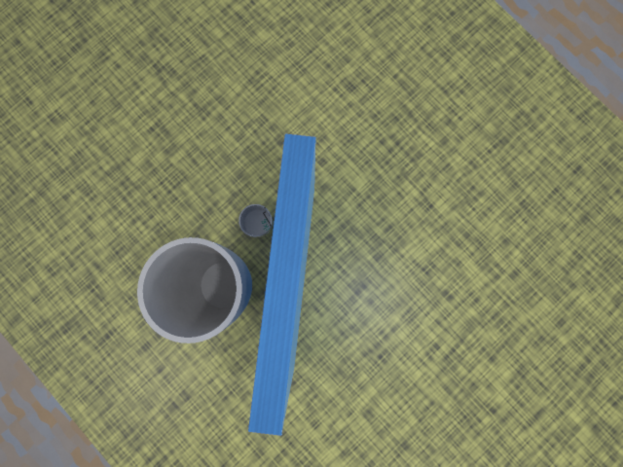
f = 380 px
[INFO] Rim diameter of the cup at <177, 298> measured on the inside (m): 0.076 metres
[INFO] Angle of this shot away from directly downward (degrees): 6 deg
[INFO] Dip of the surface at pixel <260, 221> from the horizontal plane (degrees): 0 deg
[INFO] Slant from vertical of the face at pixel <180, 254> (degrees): 2 deg
